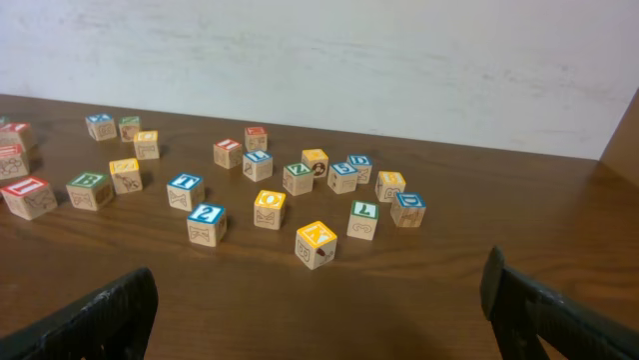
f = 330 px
Hey, how wide's the yellow-topped cube at [316, 239]? Answer in a sentence. Answer: To grasp the yellow-topped cube at [316, 239], the gripper must open about 44mm.
Hey, how wide's the big red-framed cube at [227, 149]? Answer in a sentence. Answer: To grasp the big red-framed cube at [227, 149], the gripper must open about 39mm.
What's the z-distance of the wooden cube at [30, 198] from the camera? Answer in a sentence. Answer: The wooden cube at [30, 198] has a depth from the camera of 328mm.
Between the big red-framed cube at [227, 149] and the yellow-topped cube at [316, 239], which is nearer the lens? Answer in a sentence. Answer: Looking at the yellow-topped cube at [316, 239] and the big red-framed cube at [227, 149], what sits nearer the lens is the yellow-topped cube.
How far off is the big red-framed cube at [227, 149] from the yellow-topped cube at [316, 239]? Answer in a sentence. Answer: The segment joining the yellow-topped cube at [316, 239] and the big red-framed cube at [227, 149] has a length of 209mm.
